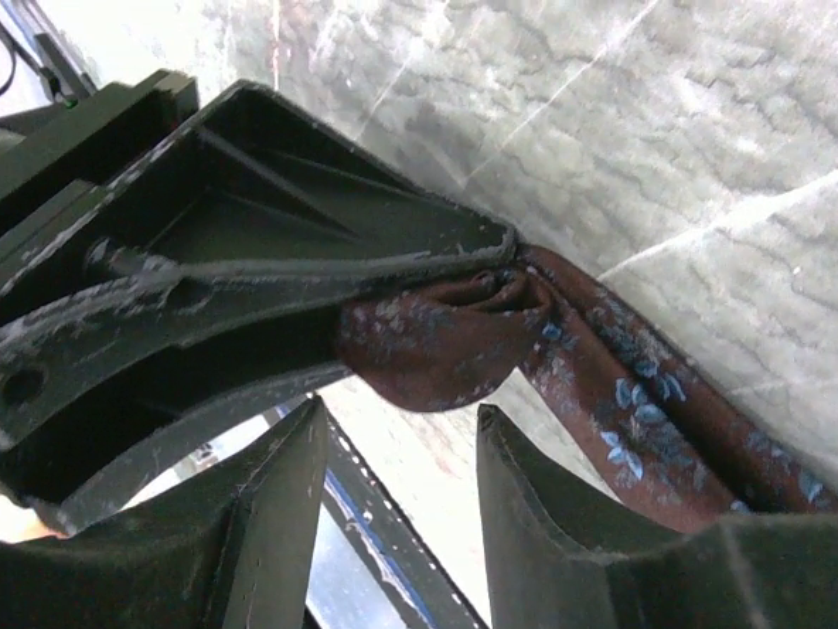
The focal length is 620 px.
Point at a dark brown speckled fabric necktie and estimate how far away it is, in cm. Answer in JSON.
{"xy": [435, 343], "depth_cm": 14.2}
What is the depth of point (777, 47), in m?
0.094
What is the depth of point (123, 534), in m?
0.068
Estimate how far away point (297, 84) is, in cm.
21.6
